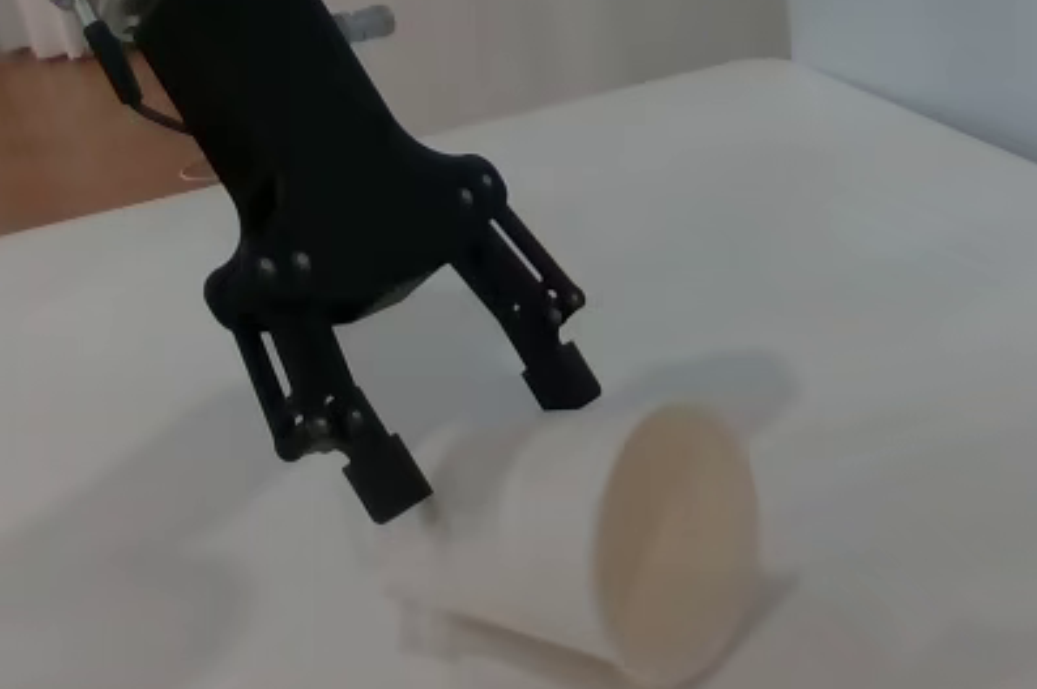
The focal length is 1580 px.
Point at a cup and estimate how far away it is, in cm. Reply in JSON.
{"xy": [594, 533], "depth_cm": 38.5}
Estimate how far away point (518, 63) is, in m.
1.634
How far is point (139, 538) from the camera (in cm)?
50.0
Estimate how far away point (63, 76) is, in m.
3.038
